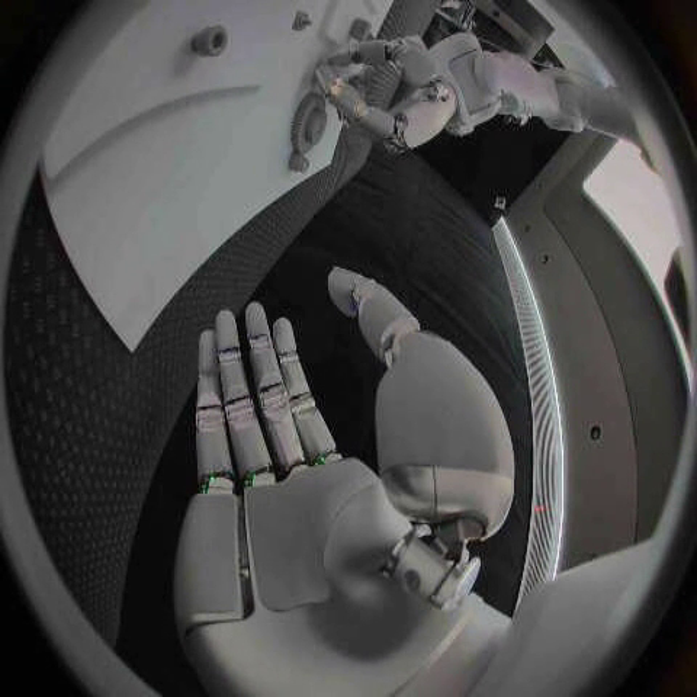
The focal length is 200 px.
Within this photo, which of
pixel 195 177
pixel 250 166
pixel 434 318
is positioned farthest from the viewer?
pixel 434 318

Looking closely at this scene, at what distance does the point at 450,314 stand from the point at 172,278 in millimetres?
1161

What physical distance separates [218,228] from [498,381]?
4.410ft

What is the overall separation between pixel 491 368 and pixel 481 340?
5.85 inches

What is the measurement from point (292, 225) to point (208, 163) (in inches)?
9.80

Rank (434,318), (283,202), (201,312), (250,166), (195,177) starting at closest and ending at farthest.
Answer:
1. (195,177)
2. (250,166)
3. (201,312)
4. (283,202)
5. (434,318)

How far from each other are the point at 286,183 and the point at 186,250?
0.153 m

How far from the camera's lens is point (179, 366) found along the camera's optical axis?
0.564 feet

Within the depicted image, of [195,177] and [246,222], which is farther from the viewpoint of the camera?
[246,222]

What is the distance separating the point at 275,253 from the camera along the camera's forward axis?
0.314 m

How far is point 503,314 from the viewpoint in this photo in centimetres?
121.1

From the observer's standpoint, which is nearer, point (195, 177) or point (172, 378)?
point (195, 177)

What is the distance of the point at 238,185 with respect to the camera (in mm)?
137

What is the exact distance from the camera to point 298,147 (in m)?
0.170

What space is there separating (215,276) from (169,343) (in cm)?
7.6

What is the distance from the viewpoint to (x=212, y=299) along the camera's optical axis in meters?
0.194

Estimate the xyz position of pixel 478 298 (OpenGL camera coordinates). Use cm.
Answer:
(94.9, 27.3, -115.7)

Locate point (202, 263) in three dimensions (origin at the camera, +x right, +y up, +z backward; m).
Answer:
(-0.133, 0.063, -0.150)

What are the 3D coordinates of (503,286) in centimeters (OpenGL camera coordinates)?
(142.2, 42.9, -135.6)

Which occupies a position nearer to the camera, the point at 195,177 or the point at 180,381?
the point at 195,177

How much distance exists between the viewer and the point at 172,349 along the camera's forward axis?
0.150m

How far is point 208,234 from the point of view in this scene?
5.28 inches

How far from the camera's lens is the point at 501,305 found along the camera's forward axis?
1.247 meters
